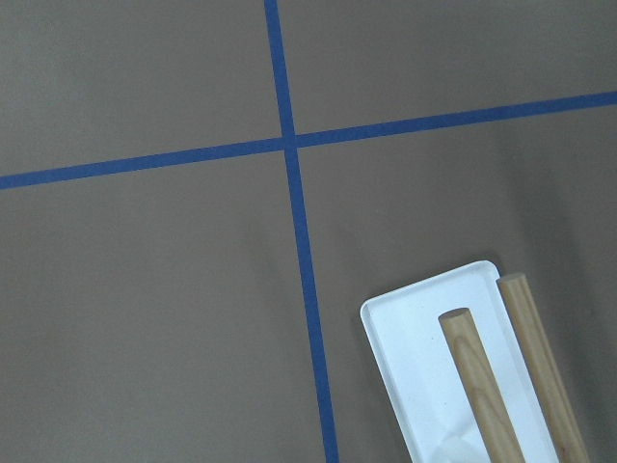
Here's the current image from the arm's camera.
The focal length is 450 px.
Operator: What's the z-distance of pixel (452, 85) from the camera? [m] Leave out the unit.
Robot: 0.339
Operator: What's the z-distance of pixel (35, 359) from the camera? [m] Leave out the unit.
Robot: 0.339
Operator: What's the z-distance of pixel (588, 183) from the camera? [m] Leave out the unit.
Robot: 0.335
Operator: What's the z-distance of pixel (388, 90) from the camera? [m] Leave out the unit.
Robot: 0.340
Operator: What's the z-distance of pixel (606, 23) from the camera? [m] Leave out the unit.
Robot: 0.338
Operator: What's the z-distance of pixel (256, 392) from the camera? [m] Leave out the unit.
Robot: 0.335
